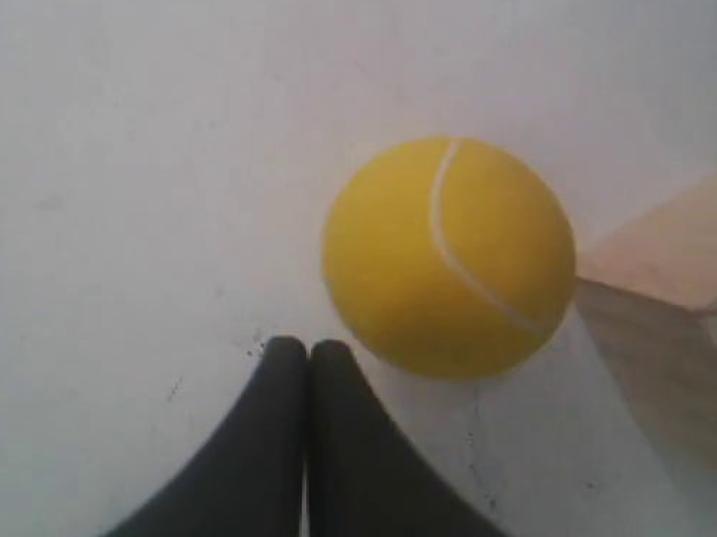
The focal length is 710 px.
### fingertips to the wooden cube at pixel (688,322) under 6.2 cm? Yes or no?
no

